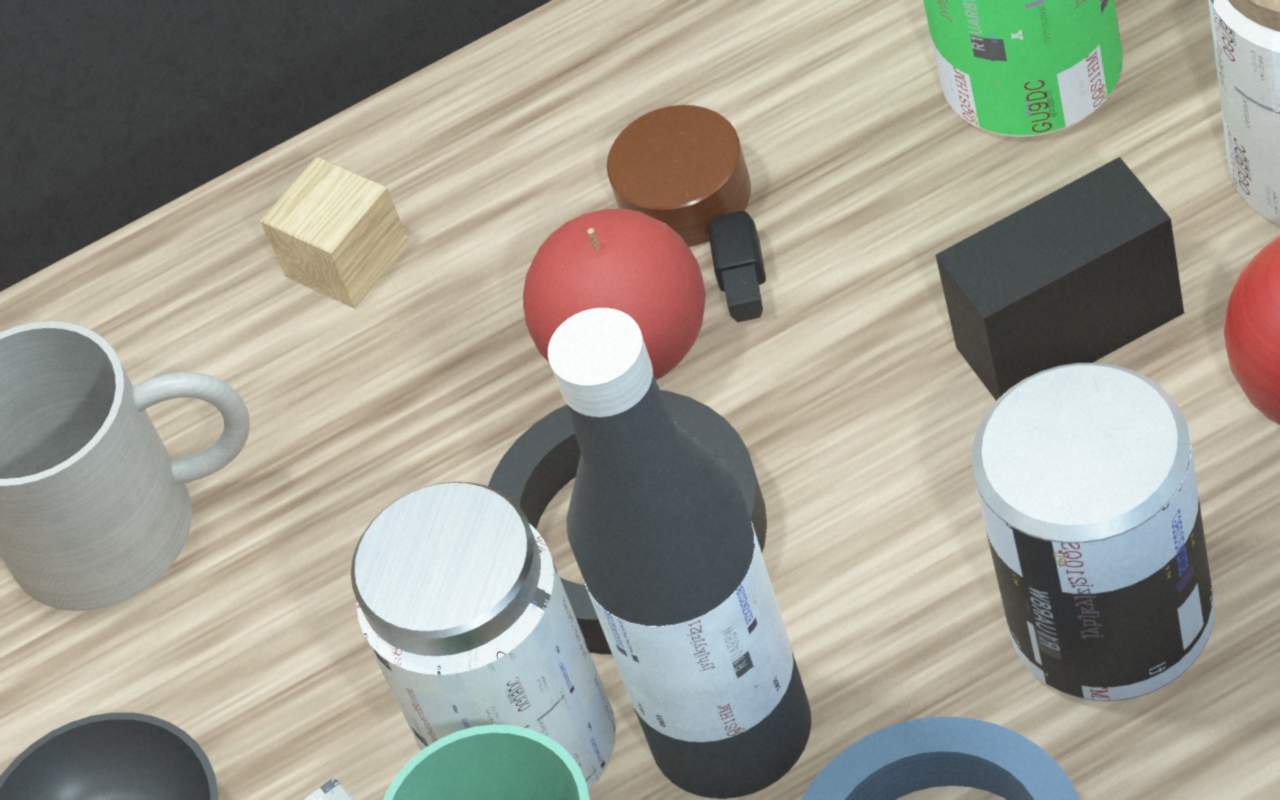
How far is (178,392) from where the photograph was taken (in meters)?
1.38

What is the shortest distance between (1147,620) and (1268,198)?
214 millimetres

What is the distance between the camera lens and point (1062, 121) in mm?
1450

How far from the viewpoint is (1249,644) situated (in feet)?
4.27

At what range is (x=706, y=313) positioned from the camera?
4.725 ft

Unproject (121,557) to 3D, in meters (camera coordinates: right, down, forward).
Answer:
(-0.198, 0.060, 1.396)

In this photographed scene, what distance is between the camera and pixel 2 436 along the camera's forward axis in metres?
1.42

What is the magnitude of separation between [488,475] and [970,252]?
20.8cm

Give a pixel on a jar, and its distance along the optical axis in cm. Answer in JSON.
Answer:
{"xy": [477, 623], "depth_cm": 121.8}

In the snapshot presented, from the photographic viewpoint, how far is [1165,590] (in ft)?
4.10

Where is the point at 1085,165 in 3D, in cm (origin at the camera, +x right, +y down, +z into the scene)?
(17.6, -9.3, 144.5)

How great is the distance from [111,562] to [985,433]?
0.36 meters

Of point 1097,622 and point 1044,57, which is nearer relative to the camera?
point 1097,622

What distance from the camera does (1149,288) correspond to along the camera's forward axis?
4.498ft

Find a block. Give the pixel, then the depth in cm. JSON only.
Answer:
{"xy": [1062, 279], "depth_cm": 134.3}

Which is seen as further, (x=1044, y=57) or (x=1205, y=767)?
(x=1044, y=57)

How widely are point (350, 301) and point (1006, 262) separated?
0.28 metres

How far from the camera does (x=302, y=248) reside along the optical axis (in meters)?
1.46
